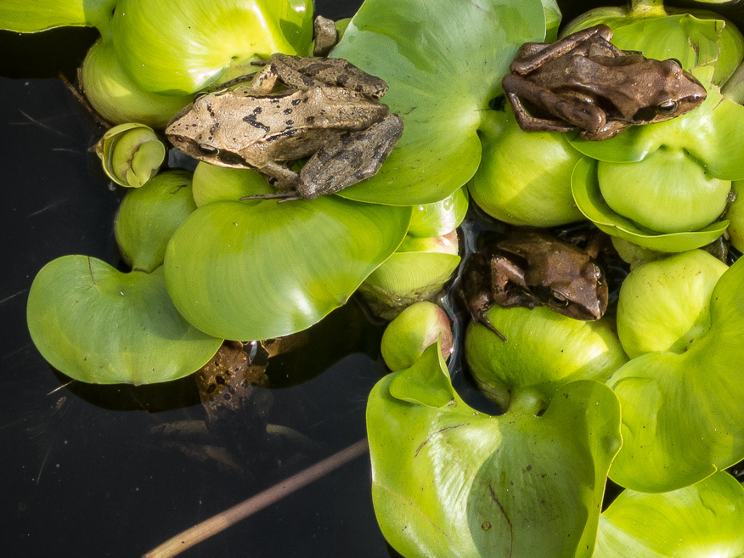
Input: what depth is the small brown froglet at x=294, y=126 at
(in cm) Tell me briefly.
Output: It's 24.3 cm away.
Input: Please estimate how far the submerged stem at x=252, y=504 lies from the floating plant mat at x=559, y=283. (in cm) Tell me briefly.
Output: About 10.2 cm apart.
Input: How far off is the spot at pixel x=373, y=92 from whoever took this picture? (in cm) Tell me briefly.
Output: I'd estimate 23.3 cm.
